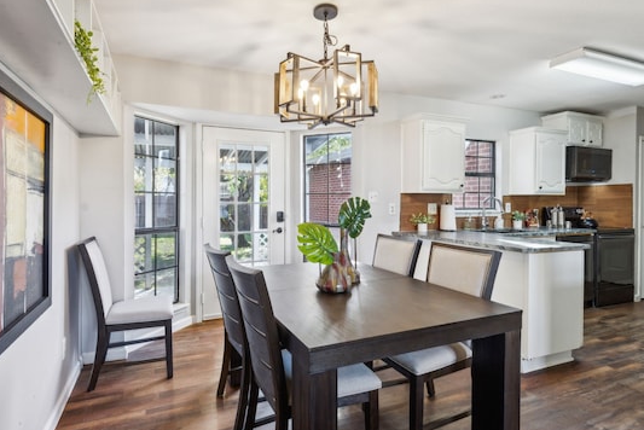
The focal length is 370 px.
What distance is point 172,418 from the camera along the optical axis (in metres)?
2.10

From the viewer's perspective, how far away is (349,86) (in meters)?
2.08

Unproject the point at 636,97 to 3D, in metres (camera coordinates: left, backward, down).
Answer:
(-3.62, -4.42, -1.37)

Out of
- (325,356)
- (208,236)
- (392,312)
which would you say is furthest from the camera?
(208,236)

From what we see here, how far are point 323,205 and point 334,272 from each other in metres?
2.20

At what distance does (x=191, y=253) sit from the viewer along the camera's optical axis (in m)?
3.65

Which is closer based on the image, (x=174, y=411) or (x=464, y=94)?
(x=174, y=411)

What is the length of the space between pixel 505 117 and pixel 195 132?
3849 mm

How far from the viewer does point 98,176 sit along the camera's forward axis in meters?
2.80

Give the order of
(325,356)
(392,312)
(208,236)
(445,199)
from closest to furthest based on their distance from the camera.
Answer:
(325,356) < (392,312) < (208,236) < (445,199)

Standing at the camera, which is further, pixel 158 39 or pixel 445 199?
pixel 445 199

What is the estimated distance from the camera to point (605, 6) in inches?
90.7

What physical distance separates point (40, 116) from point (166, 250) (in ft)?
6.43

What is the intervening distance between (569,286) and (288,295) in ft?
7.29

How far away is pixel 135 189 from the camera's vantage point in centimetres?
311

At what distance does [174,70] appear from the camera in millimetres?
3084

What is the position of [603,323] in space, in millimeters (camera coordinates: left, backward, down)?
(-2860, -3960, 1096)

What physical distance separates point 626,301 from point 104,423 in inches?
223

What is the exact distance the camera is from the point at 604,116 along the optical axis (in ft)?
16.9

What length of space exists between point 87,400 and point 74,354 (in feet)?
1.33

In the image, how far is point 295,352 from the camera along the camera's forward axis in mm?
1373

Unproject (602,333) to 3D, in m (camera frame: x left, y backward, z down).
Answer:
(-2.61, -3.63, 1.11)

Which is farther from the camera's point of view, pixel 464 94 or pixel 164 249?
pixel 464 94
